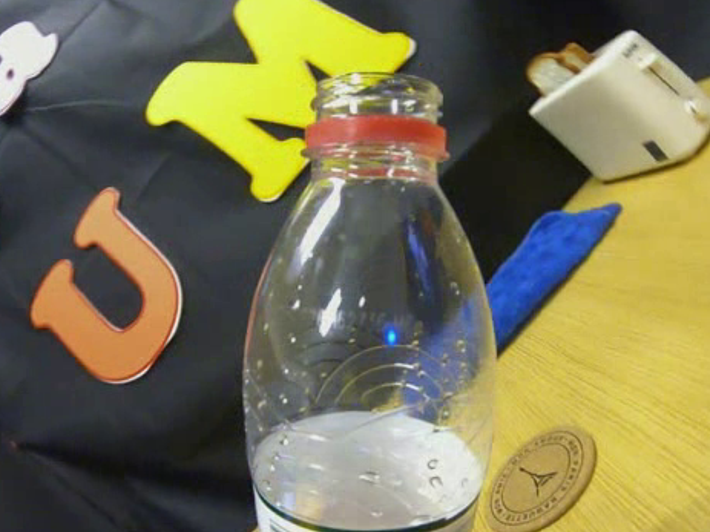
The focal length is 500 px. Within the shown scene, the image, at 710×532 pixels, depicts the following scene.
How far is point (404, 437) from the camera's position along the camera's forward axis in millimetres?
92

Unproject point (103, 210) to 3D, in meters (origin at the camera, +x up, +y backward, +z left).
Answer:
(0.117, -0.713, 0.399)

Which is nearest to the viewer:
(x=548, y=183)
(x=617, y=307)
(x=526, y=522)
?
(x=526, y=522)

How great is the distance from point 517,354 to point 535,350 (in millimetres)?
25

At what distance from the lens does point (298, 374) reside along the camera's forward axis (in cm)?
9.6

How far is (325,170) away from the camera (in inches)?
4.33

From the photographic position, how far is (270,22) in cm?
64.6

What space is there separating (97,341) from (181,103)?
1.450ft

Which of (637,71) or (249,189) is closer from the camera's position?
(637,71)

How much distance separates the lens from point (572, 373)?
0.368 m

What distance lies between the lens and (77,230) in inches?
28.30

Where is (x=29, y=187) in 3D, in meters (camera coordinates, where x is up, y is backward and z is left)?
(0.196, -0.757, 0.593)

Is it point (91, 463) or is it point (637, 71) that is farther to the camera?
point (91, 463)

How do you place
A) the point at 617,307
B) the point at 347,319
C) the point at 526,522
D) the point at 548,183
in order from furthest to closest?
the point at 548,183 → the point at 617,307 → the point at 526,522 → the point at 347,319

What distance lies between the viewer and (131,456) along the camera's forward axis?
0.700 metres

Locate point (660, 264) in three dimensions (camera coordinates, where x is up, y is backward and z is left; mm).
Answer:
(14, -384, -274)

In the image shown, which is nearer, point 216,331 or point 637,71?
point 637,71

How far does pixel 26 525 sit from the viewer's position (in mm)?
569

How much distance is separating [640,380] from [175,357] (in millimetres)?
625

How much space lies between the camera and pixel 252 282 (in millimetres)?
670

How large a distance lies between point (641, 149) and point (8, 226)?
3.352 feet

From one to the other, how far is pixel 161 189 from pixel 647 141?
2.161 feet

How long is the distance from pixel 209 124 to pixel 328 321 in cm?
65.1
